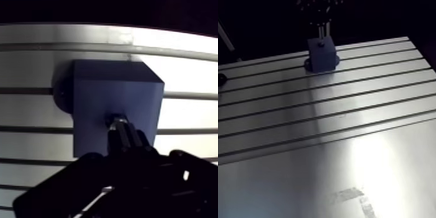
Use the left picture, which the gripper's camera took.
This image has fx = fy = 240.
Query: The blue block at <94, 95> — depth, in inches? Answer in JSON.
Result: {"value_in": 7}
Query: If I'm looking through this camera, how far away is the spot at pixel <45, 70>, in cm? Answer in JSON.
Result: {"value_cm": 25}
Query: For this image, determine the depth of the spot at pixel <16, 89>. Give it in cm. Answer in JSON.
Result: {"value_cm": 26}
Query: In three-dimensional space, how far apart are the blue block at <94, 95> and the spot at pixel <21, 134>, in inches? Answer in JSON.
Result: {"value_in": 5}
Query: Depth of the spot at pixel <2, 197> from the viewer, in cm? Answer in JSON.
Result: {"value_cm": 32}
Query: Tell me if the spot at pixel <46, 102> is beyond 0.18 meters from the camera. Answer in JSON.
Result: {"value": true}
